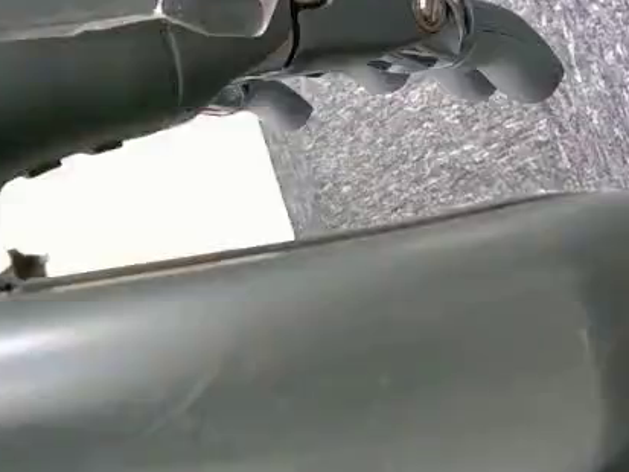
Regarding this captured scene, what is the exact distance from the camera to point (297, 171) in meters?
0.986

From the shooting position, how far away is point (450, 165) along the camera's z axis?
2.365 feet

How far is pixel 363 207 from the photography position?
87.4cm

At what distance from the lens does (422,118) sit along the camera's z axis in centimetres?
74.1

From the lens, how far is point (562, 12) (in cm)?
55.2

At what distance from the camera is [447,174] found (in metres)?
0.731

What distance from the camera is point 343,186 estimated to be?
2.944 ft
